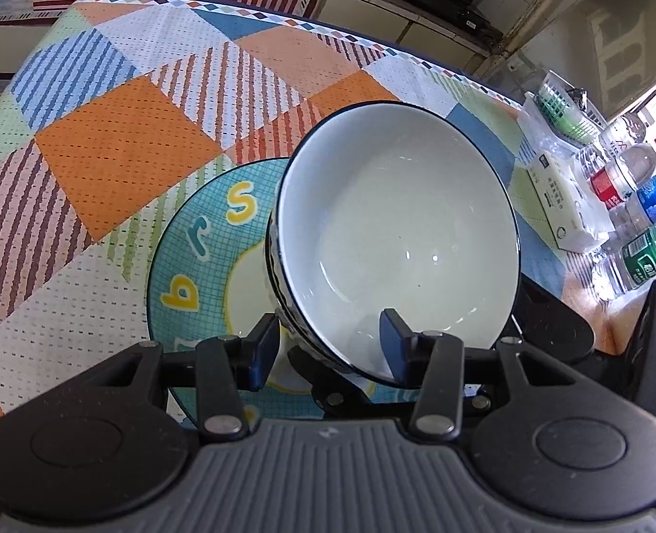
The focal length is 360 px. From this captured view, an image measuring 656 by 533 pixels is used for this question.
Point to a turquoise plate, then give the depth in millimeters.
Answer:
[196, 247], 193 millimeters

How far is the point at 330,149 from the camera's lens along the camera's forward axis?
0.142 metres

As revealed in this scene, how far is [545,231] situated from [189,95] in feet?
1.470

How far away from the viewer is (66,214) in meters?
0.198

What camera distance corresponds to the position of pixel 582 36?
115.4 centimetres

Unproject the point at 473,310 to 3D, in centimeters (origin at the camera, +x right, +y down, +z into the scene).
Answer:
(7.1, 2.3, 16.6)

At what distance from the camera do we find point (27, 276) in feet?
0.560

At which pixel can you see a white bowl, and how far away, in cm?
[385,228], 17.1 cm

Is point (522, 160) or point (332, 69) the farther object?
point (522, 160)

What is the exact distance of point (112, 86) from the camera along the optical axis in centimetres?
25.4

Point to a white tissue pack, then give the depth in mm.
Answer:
[559, 199], 404 mm

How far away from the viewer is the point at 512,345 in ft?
0.300

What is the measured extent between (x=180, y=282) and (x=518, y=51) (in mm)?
1238

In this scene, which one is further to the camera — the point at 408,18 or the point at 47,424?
the point at 408,18

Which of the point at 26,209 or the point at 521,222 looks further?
the point at 521,222

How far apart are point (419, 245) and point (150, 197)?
18.4 centimetres

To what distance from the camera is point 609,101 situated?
1464mm

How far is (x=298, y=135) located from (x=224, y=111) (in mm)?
72

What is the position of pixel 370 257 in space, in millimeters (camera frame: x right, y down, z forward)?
(20, -4, 169)

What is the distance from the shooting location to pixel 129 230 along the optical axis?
0.705ft
